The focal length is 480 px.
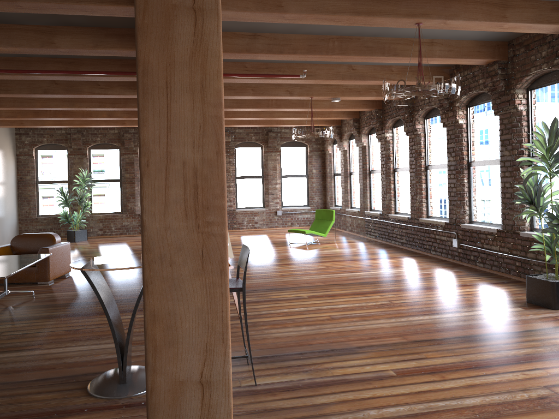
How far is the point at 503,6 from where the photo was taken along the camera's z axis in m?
5.21

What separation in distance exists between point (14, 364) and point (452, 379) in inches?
139

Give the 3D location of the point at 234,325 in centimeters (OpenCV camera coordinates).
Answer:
(-47, 144, 500)

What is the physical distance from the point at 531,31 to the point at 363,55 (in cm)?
198

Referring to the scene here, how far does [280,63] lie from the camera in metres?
7.72

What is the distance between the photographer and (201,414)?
1670 mm

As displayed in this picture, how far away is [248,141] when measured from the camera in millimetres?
15407

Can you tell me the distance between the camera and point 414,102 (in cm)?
556

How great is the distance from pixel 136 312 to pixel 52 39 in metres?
3.82

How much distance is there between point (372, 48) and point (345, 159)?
767 cm

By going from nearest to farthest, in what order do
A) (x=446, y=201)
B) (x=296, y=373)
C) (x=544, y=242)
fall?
(x=296, y=373)
(x=544, y=242)
(x=446, y=201)

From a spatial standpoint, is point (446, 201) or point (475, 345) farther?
point (446, 201)

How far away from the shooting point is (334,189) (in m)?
15.4

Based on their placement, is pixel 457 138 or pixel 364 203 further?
pixel 364 203

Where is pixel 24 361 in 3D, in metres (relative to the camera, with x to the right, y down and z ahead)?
(-2.17, 1.49, 4.13)

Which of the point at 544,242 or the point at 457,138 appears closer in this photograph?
the point at 544,242

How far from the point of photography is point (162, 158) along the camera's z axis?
1.64 m

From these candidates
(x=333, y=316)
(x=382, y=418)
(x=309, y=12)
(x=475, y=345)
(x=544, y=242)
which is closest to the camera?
(x=382, y=418)

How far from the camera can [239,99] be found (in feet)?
34.5

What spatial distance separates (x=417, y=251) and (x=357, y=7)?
6.12 m

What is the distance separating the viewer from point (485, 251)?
7.61 meters

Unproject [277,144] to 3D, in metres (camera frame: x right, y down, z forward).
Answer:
(-0.08, -1.36, 15.59)

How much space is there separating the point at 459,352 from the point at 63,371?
10.7 ft
